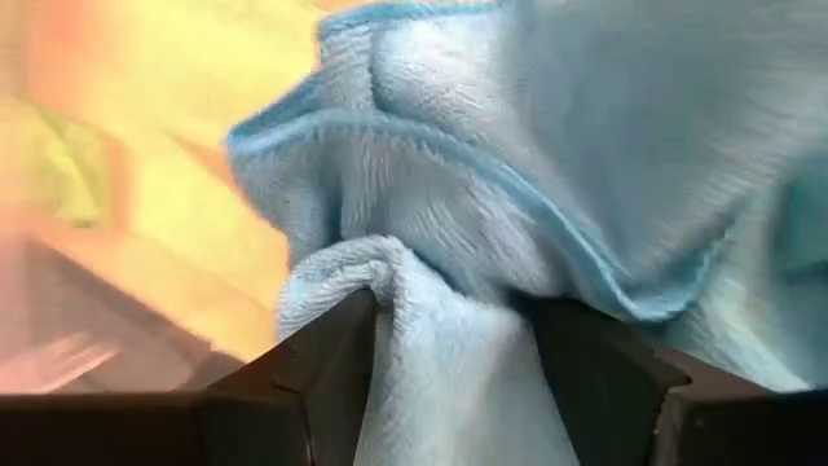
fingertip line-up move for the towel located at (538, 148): 1.6 cm right, 4.0 cm up
